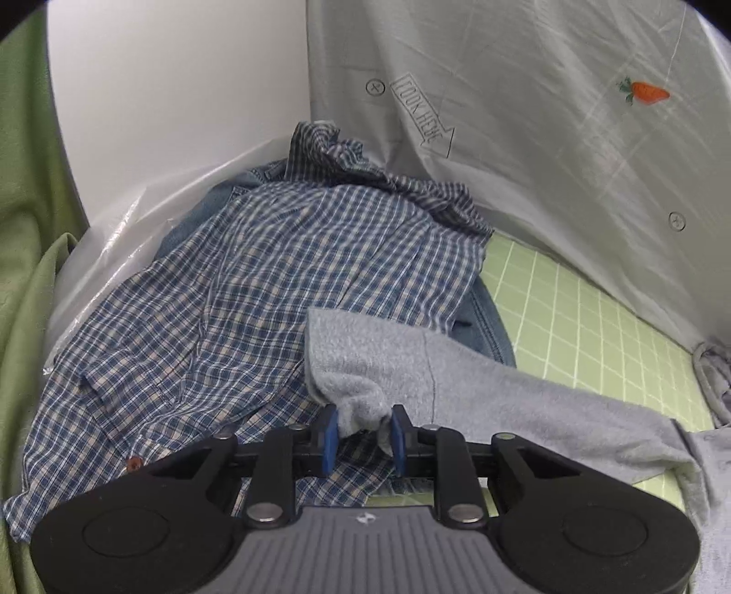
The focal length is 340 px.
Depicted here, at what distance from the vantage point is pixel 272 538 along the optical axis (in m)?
0.052

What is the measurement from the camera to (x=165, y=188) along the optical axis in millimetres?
291

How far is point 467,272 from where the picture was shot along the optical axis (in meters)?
0.274

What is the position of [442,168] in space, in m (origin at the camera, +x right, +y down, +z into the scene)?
(0.111, -0.239, 0.450)

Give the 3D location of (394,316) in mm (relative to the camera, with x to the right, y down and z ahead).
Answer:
(19, -10, 231)

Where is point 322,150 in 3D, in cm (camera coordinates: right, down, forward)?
(-4.7, -19.5, 32.8)

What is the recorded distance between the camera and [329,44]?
0.369 meters

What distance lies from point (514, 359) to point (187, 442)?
270 millimetres

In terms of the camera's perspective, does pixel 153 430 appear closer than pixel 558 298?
Yes

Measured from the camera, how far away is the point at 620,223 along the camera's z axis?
354 mm

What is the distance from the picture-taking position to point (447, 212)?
15.04 inches

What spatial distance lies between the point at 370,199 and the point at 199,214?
0.581 feet

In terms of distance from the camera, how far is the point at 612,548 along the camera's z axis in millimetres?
40

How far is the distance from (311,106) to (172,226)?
0.314m

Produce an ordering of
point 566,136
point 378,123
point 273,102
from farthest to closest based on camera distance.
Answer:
point 378,123, point 273,102, point 566,136

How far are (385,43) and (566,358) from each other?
463mm

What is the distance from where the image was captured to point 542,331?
339mm

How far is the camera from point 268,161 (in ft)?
1.296

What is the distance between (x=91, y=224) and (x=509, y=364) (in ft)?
1.366

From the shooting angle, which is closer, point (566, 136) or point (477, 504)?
point (477, 504)

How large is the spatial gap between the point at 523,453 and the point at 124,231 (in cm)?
34.3

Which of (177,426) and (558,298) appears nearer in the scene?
(177,426)

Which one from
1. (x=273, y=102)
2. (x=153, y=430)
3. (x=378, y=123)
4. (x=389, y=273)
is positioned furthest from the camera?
(x=378, y=123)
